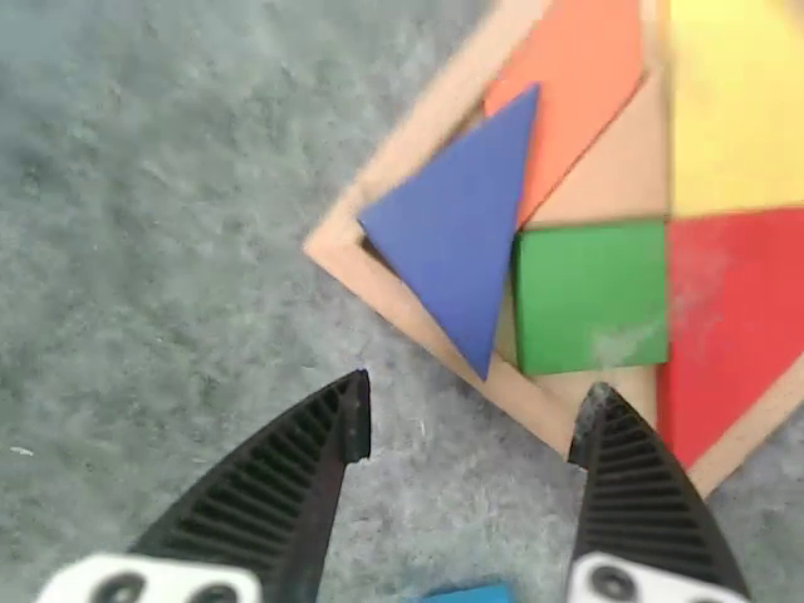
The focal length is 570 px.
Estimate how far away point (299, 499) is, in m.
0.09
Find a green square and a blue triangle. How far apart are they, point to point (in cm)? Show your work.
Green square: pixel (591, 295), depth ≈ 13.5 cm
Blue triangle: pixel (459, 231), depth ≈ 12.8 cm
Gap across the image ≈ 3.5 cm
Depth gap = 13.5 - 12.8 = 0.7 cm
Total distance = √(gap across the image² + depth gap²) = √(3.5² + 0.7²) = 3.6 cm
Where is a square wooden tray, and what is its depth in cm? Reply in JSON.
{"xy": [383, 176], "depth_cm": 13.2}
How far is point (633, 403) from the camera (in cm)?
14.8
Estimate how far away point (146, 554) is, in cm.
7.7
